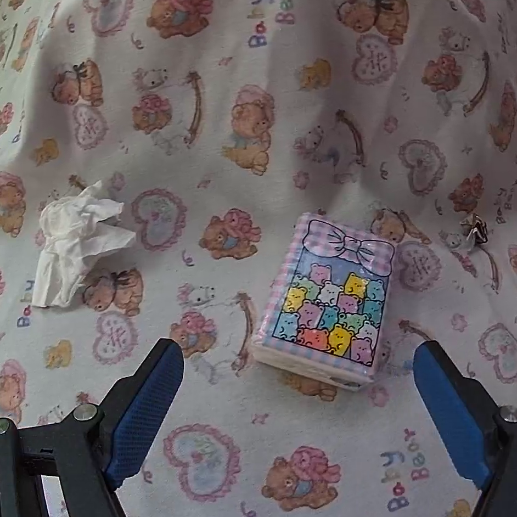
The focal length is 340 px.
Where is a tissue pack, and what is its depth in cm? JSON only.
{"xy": [320, 327], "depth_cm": 13.4}
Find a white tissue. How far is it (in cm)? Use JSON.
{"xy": [71, 221], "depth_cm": 15.1}
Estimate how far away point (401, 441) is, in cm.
13.5
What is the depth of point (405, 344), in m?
0.164
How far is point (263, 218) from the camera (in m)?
0.191
